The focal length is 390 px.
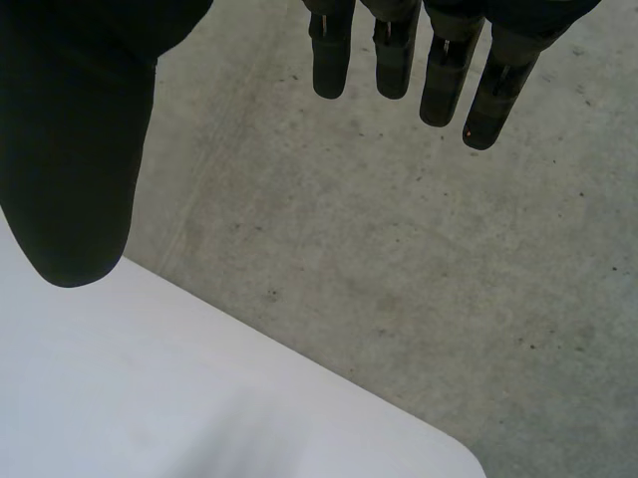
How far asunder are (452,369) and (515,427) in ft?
0.493

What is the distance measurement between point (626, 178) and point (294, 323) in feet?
1.933

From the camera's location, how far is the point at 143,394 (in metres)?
0.423

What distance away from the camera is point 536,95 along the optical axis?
615 millimetres

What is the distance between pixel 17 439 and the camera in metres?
0.312

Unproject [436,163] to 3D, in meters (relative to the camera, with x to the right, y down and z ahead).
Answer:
(0.199, -0.119, 0.647)

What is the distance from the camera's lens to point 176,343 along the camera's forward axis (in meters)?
0.550

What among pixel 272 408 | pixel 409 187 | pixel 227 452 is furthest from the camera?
pixel 409 187

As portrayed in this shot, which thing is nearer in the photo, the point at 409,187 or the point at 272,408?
the point at 272,408

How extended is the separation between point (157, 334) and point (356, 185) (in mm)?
386

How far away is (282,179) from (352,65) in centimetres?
22.2

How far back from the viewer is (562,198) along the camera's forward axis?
62.7cm

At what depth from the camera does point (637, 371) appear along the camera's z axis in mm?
641

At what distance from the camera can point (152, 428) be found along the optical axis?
388 millimetres

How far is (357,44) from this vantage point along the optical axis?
0.644 m

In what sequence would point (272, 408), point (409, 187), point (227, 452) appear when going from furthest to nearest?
point (409, 187)
point (272, 408)
point (227, 452)

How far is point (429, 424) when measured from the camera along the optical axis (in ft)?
2.287

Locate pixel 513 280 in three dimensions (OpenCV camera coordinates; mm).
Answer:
(330, 74, 651)

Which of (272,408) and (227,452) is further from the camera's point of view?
(272,408)

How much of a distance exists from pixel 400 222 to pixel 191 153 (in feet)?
1.264

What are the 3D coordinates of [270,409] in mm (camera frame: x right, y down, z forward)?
(-58, 228, 511)

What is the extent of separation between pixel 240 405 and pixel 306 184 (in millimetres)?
364
